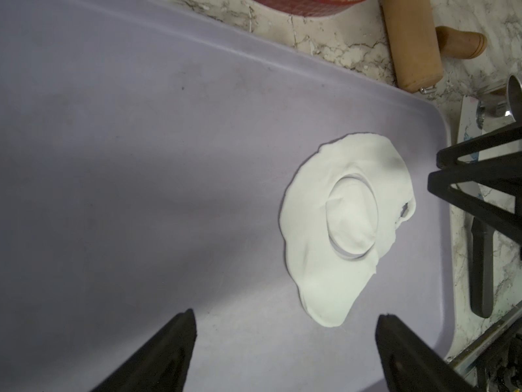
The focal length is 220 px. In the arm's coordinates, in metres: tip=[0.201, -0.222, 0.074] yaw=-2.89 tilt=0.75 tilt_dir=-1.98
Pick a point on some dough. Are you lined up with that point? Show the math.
Dough: pixel (348, 195)
Where the gripper would land if lowered vertically: (240, 288)
Error right in the picture ~ 0.096 m
Error up in the picture ~ 0.063 m
Picture right, in the arm's axes = (cos(yaw), sin(yaw)) = (cos(-2.89), sin(-2.89)) = (-0.969, -0.249)
Picture up, in the arm's axes = (-sin(yaw), cos(yaw)) = (0.249, -0.969)
Move = error right * picture right + error up * picture up = 0.096 * (-0.969, -0.249) + 0.063 * (0.249, -0.969) = (-0.077, -0.085) m
Goal = tip + move = (0.201, -0.222) + (-0.077, -0.085) = (0.124, -0.307) m
Distance to move = sqrt((-0.077)**2 + (-0.085)**2) = 0.115 m
Lined up (within 0.02 m)? 0.115 >= 0.02, so no
